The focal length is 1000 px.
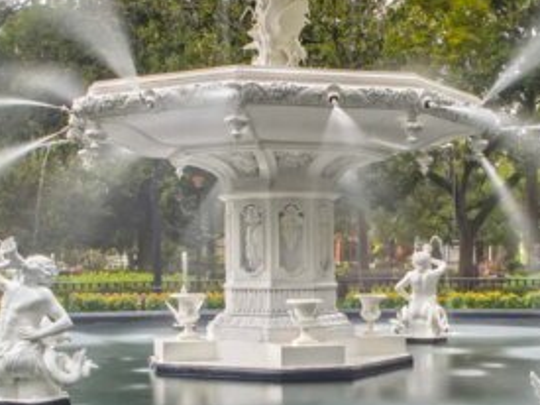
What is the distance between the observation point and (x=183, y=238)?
144 feet

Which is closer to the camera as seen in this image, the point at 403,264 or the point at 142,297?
the point at 142,297

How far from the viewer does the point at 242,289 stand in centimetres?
1364

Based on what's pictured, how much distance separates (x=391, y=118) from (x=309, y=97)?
1303 mm

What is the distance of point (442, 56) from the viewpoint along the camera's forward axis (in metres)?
35.4

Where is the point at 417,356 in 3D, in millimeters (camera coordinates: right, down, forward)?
(2117, 2204, 14260)

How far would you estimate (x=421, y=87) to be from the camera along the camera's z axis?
12.0 metres

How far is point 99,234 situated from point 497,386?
120ft

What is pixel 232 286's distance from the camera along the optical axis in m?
13.8

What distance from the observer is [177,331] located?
18.7 metres

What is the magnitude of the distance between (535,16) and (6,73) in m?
21.2

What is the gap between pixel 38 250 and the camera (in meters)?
45.1

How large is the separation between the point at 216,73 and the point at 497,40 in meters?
25.0

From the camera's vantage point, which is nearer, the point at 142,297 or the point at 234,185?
the point at 234,185

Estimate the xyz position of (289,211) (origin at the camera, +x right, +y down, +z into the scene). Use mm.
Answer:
(280, 116, 13668)

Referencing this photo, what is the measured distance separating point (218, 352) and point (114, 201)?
31185 mm

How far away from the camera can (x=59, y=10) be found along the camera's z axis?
37963 mm

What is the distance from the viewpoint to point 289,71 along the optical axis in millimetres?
11738

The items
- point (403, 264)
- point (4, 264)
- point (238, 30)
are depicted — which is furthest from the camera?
point (403, 264)

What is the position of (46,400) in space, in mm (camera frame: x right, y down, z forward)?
(-2047, 1817, 9540)

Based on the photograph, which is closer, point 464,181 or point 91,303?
point 91,303

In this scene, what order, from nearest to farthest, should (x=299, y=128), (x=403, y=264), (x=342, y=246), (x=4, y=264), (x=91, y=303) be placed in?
(x=4, y=264)
(x=299, y=128)
(x=91, y=303)
(x=403, y=264)
(x=342, y=246)

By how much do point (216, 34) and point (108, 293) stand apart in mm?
10758
